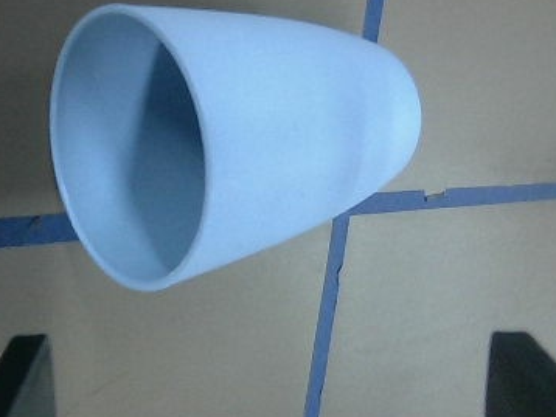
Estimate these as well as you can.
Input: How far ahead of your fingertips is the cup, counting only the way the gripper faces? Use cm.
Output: 2.3
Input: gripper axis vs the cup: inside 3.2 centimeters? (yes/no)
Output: no
